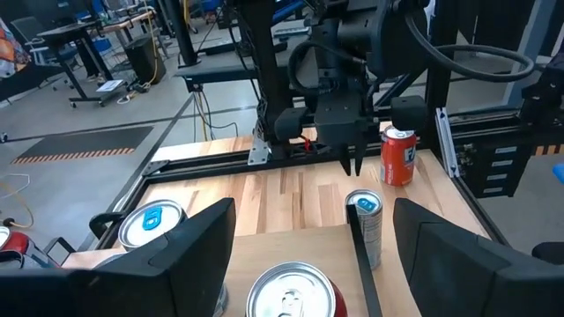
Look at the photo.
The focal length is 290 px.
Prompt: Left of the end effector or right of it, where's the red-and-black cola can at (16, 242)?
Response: left

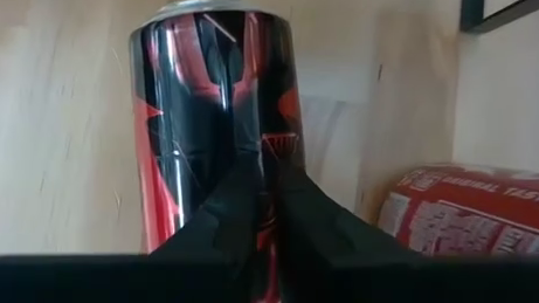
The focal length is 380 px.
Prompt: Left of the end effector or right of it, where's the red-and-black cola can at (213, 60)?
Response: left

